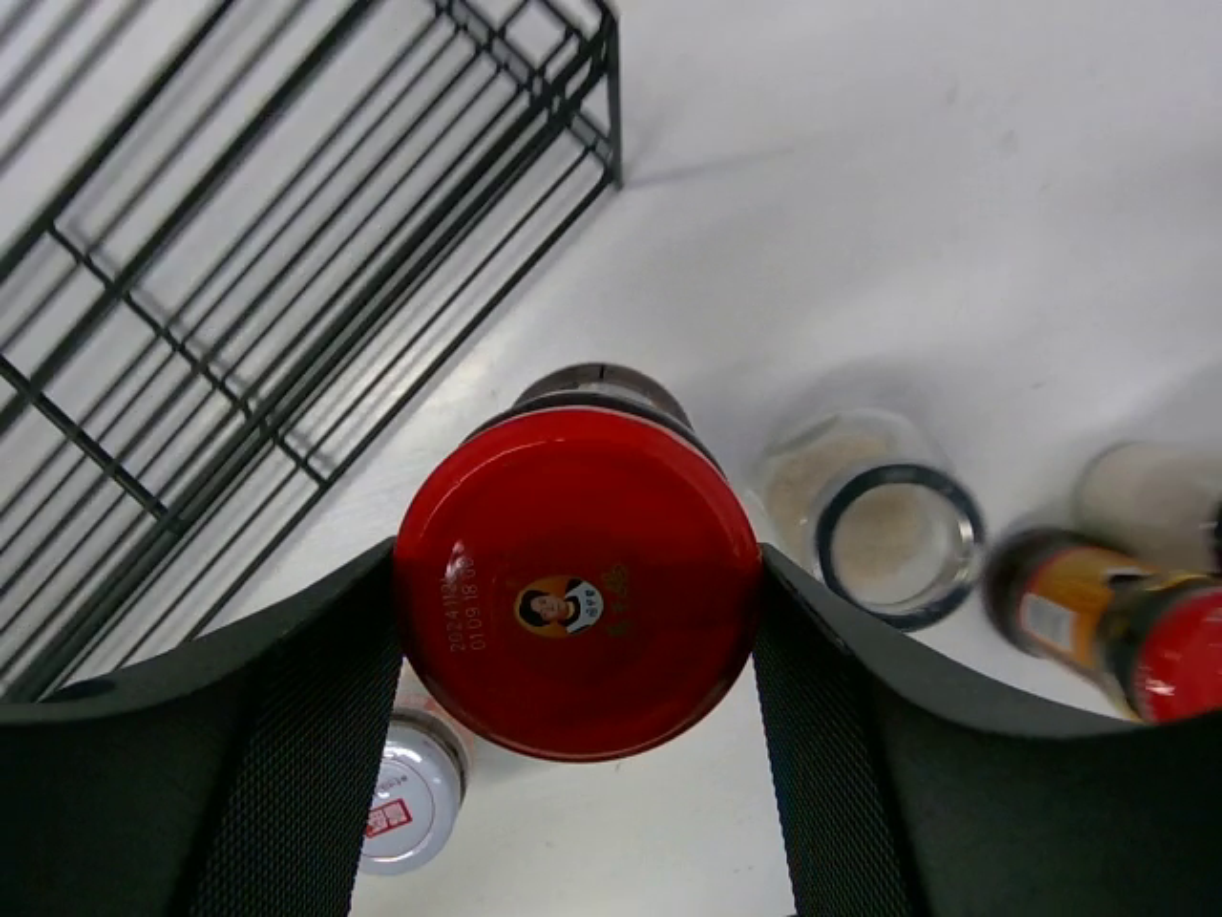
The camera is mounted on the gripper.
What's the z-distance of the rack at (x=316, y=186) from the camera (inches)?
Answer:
14.5 inches
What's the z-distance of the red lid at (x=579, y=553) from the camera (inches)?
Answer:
5.0 inches
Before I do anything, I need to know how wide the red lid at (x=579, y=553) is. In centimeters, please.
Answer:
6.2 centimeters
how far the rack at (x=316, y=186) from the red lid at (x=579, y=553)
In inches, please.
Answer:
12.6 inches
